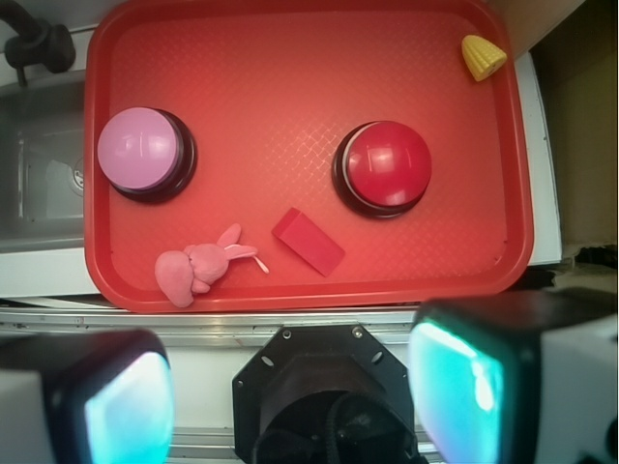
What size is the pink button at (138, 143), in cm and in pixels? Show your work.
True size ~ 7.3 cm
Opposite edges: (138, 107), (138, 189)
Size in pixels = 189 - 107 = 82 px
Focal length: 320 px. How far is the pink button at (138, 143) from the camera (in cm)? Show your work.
Distance from the camera = focal length * true size / size in pixels = 320 * 7.3 / 82 = 28.5 cm
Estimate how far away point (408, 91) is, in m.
0.310
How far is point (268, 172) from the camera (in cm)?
30.1
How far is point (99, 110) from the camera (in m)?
0.296
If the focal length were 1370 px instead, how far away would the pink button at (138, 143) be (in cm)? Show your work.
Distance from the camera = focal length * true size / size in pixels = 1370 * 7.3 / 82 = 122.0 cm
